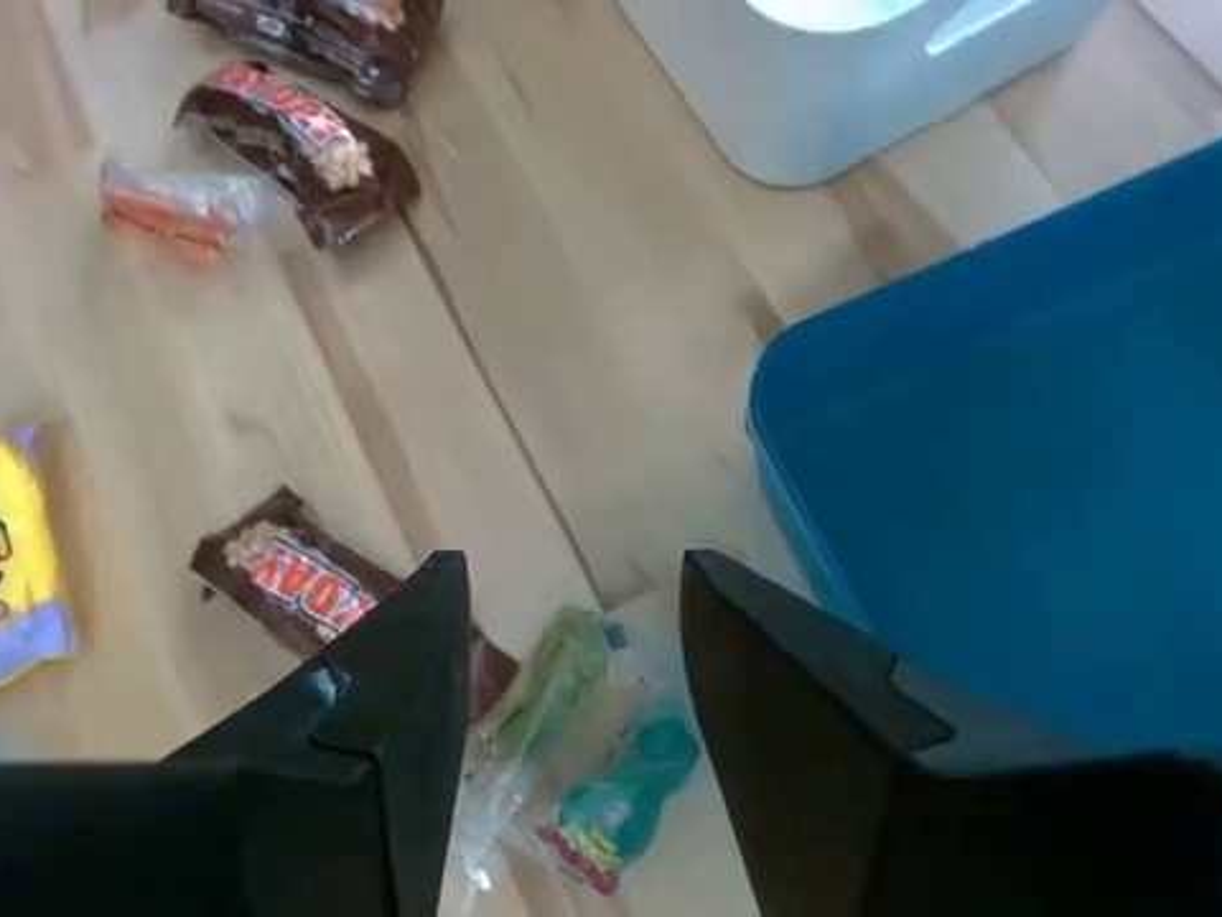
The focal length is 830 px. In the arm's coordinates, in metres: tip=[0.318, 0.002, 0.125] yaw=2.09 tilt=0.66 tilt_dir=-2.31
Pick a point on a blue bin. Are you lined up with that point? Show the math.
Blue bin: pixel (1045, 421)
Where the gripper would land, going straight down: (663, 638)
Gap right in the image ≈ 0.106 m
Gap up in the image ≈ 0.057 m
Image right, in the arm's axes = (cos(yaw), sin(yaw)) = (cos(2.09), sin(2.09)) = (-0.496, 0.868)
Image up, in the arm's axes = (-sin(yaw), cos(yaw)) = (-0.868, -0.496)
Move = gap right × image right + gap up × image up = 0.106 × (-0.496, 0.868) + 0.057 × (-0.868, -0.496) = (-0.102, 0.064) m
New position = tip + move = (0.318, 0.002) + (-0.102, 0.064) = (0.216, 0.066) m
Length of the move = √((-0.102)² + 0.064²) = 0.120 m
Lined up (within 0.02 m)? 0.120 ≥ 0.02, so no
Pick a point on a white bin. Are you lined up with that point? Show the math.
White bin: pixel (813, 77)
Where the gripper would land, going straight down: (663, 638)
Gap right in the image ≈ 0.044 m
Gap up in the image ≈ 0.126 m
Image right, in the arm's axes = (cos(yaw), sin(yaw)) = (cos(2.09), sin(2.09)) = (-0.496, 0.868)
Image up, in the arm's axes = (-sin(yaw), cos(yaw)) = (-0.868, -0.496)
Move = gap right × image right + gap up × image up = 0.044 × (-0.496, 0.868) + 0.126 × (-0.868, -0.496) = (-0.131, -0.024) m
New position = tip + move = (0.318, 0.002) + (-0.131, -0.024) = (0.187, -0.022) m
Length of the move = √((-0.131)² + (-0.024)²) = 0.133 m
Lined up (within 0.02 m)? 0.133 ≥ 0.02, so no
